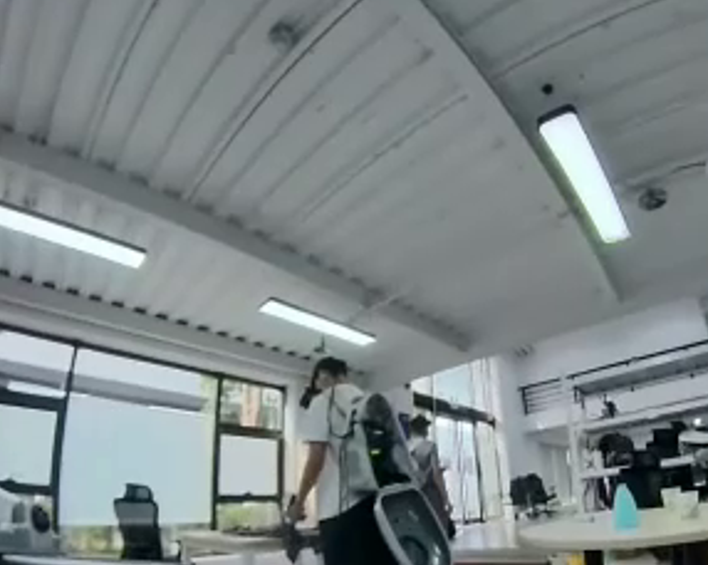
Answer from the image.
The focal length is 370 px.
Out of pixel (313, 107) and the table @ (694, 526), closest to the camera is the table @ (694, 526).
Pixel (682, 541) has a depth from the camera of 0.5 meters.
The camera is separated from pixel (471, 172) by 2.4 meters.
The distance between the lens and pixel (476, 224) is 2.9 meters.
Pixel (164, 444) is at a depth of 3.9 meters.
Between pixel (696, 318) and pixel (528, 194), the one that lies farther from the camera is pixel (696, 318).
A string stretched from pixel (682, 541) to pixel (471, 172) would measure 2.3 meters.
